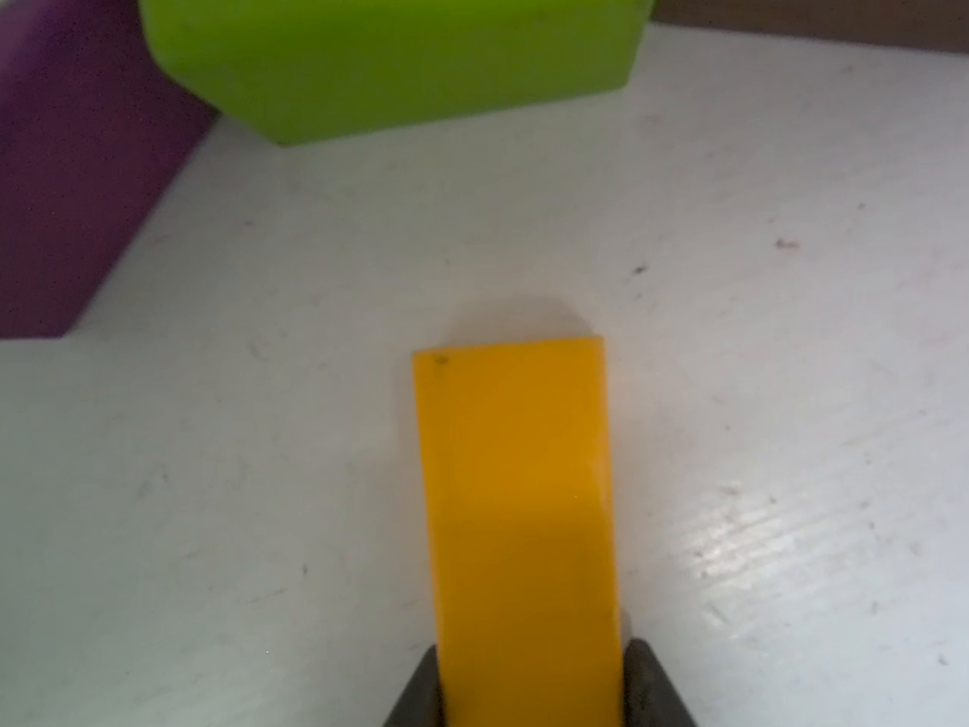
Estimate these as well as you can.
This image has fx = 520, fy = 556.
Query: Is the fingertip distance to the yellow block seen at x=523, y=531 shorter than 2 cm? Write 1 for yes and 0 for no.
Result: 0
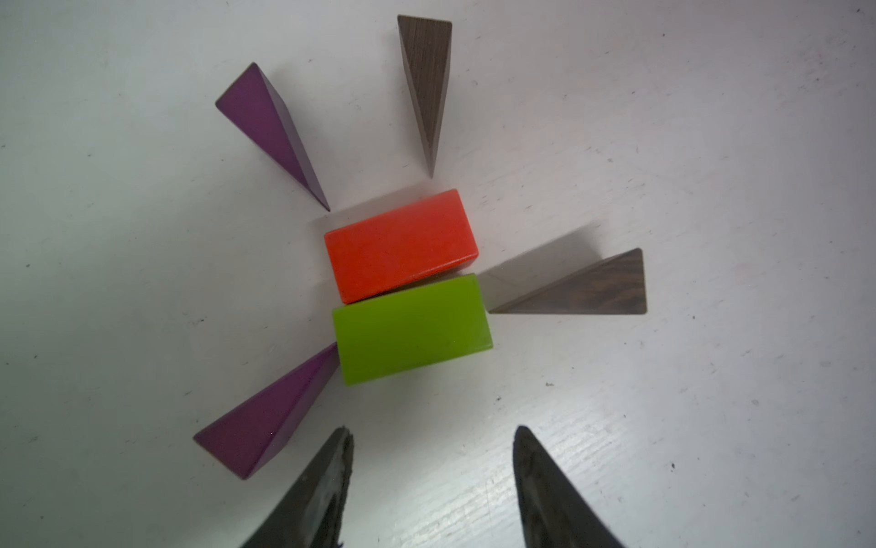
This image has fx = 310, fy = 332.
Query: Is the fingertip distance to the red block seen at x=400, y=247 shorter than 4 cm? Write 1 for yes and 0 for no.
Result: 0
